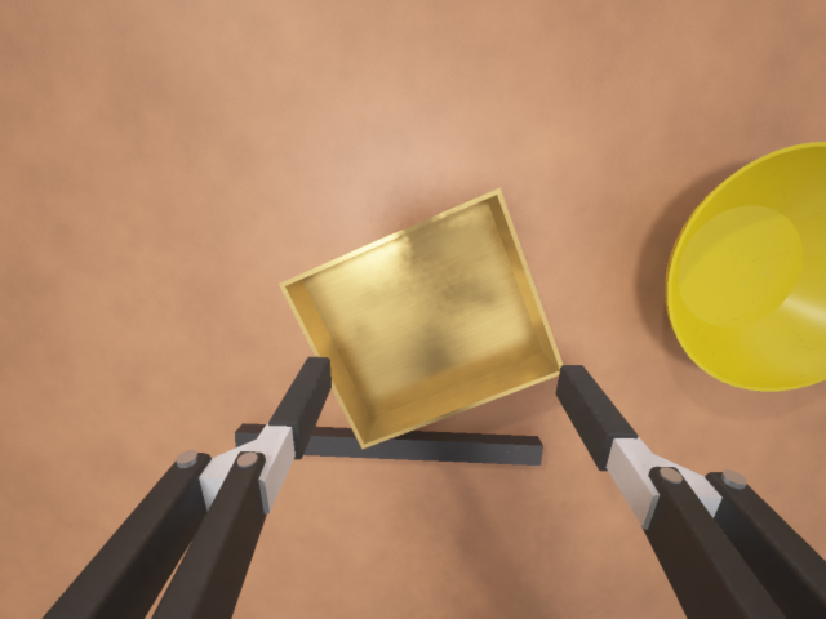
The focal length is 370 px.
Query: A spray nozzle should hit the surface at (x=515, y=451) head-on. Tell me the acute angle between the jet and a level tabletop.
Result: 89 degrees
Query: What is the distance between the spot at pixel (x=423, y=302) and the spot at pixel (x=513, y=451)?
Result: 11 centimetres
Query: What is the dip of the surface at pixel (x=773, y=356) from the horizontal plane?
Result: 51 degrees
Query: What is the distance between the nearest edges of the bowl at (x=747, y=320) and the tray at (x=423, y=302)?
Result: 6 centimetres
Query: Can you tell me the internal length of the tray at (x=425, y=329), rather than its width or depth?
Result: 11 centimetres
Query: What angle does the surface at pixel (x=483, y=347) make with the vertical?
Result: 90 degrees
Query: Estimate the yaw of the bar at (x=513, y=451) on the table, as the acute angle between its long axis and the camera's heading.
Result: 89 degrees
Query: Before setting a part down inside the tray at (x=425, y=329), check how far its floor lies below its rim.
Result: 3 centimetres
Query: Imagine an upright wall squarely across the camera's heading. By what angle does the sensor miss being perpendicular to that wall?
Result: 13 degrees
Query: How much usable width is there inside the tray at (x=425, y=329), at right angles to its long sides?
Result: 10 centimetres
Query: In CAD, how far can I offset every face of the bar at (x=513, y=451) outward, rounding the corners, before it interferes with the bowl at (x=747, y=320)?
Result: 9 centimetres
